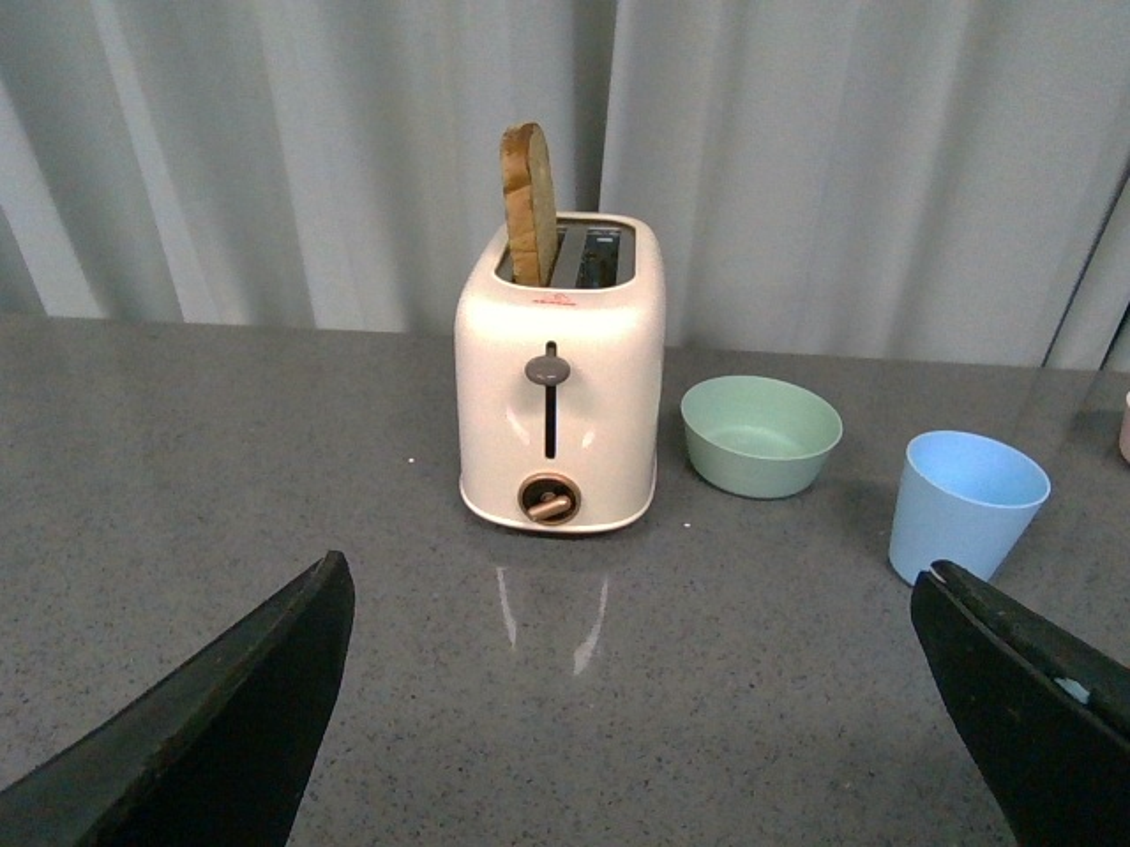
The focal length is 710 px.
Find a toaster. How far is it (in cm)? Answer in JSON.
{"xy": [558, 362], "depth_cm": 38.1}
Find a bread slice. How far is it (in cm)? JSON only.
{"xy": [527, 180], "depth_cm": 42.2}
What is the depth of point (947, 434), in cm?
44.9
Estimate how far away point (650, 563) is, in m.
0.46
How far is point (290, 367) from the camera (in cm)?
68.6
